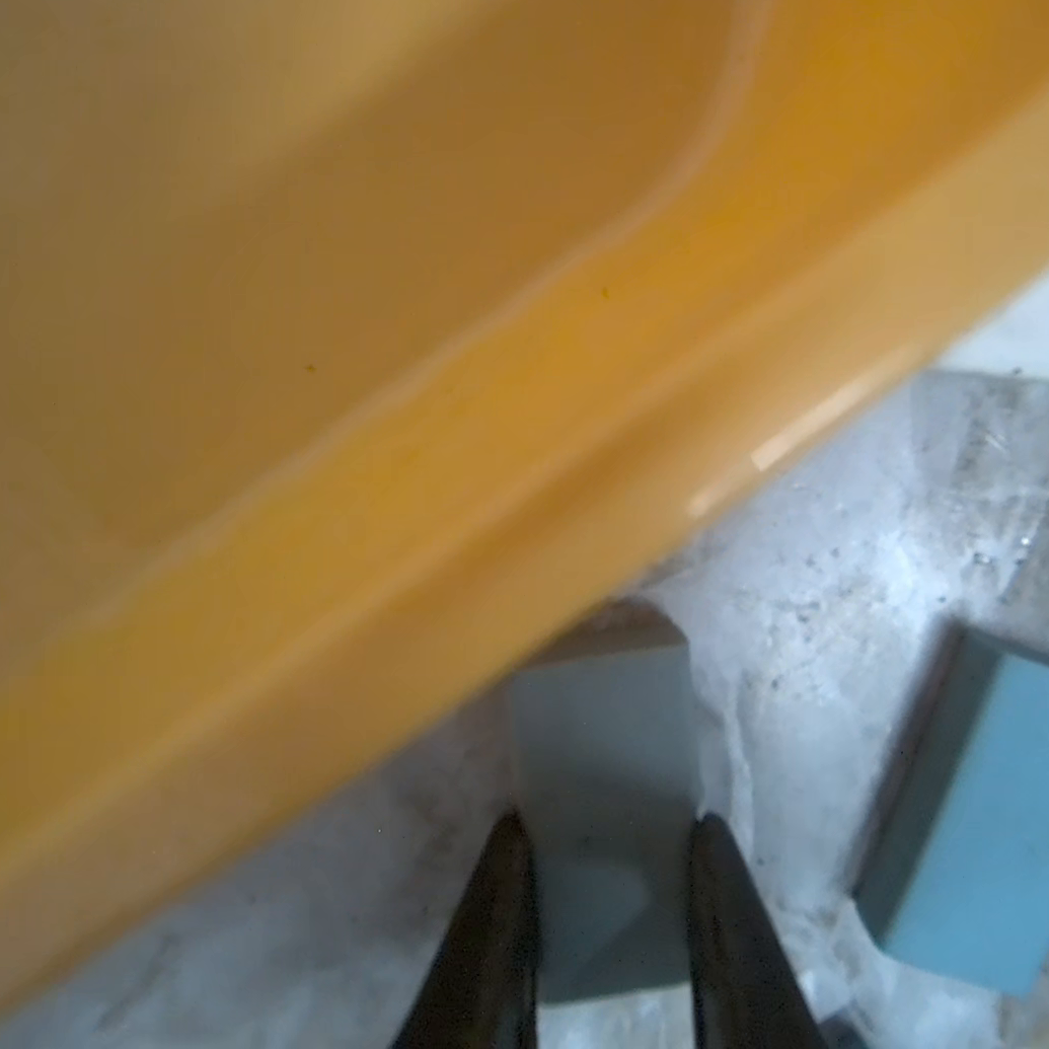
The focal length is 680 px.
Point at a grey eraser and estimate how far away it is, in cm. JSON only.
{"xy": [595, 717], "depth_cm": 8.5}
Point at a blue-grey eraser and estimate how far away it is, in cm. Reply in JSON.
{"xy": [1027, 747], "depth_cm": 9.3}
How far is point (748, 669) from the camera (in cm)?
9.9
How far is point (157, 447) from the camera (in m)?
0.086
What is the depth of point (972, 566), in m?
0.099
